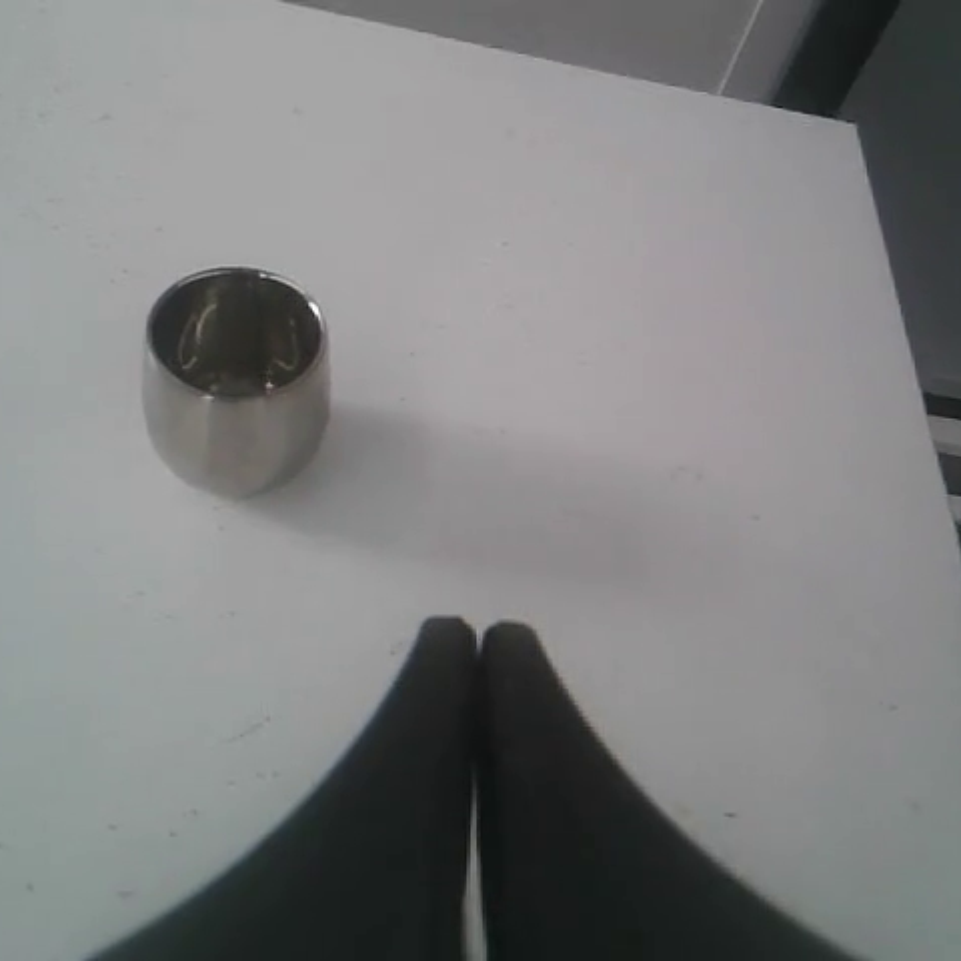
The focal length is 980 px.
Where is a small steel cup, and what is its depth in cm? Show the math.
Pixel: (231, 325)
Edge pixels: (236, 269), (236, 497)
Span in pixels = 497 - 269 = 228 px
True span ≈ 9.3 cm
Distance from the camera = focal length · true span / span in pixels = 980 · 9.3 / 228 = 40.0 cm
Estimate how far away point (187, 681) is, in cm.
37.3
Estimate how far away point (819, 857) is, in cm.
37.3
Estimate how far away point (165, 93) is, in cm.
57.1
